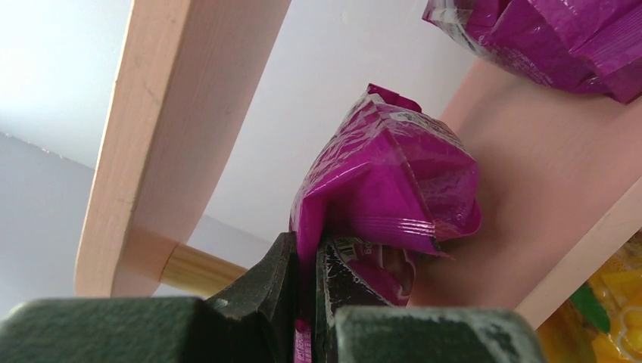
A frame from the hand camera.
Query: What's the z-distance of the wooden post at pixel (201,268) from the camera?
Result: ~8.9 inches
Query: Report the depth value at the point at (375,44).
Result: ~15.6 inches
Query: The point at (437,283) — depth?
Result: ~7.1 inches
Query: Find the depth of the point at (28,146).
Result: ~25.1 inches
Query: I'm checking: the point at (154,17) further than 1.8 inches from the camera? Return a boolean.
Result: True
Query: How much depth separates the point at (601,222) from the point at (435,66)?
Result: ~11.5 inches
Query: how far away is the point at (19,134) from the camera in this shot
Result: ~24.9 inches
